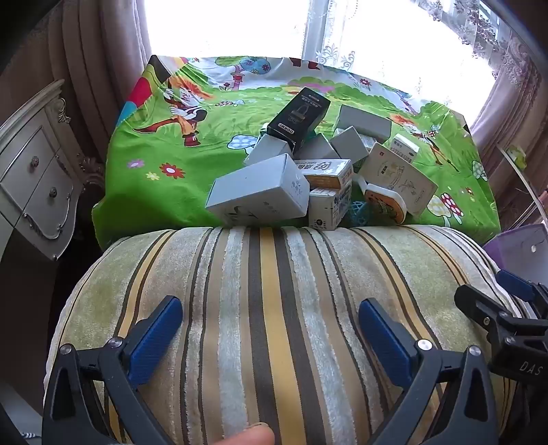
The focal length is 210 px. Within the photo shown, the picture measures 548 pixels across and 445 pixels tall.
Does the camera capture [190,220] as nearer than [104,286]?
No

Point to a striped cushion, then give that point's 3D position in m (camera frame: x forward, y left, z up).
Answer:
(274, 291), at (0.114, -0.002, -0.030)

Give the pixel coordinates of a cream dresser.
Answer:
(34,178)

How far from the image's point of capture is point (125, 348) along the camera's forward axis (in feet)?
0.198

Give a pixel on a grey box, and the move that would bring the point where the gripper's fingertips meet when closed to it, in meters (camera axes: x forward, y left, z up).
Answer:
(259, 191), offset (0.021, 0.008, 0.068)

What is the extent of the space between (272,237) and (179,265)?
2.79 inches

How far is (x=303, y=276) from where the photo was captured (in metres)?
0.122

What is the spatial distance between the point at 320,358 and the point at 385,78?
934mm

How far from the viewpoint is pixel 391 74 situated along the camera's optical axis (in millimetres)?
541

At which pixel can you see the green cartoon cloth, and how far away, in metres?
[161,198], 0.210 metres

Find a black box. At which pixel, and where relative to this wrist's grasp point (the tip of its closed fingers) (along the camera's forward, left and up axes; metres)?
[299, 118], offset (0.080, -0.033, 0.169)

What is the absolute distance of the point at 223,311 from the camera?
10.7 centimetres

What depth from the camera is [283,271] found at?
126 mm

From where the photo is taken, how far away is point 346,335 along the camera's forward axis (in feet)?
0.305

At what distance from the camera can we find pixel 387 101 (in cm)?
52.5

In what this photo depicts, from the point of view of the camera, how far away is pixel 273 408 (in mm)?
67

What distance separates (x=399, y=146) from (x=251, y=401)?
31.2cm

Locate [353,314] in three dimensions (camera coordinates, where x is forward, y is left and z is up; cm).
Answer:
(10.2, -4.5, -4.2)

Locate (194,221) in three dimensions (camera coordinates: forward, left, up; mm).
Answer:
(214, 81, 16)

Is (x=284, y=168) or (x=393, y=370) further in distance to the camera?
(x=284, y=168)

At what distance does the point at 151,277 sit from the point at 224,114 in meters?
0.354
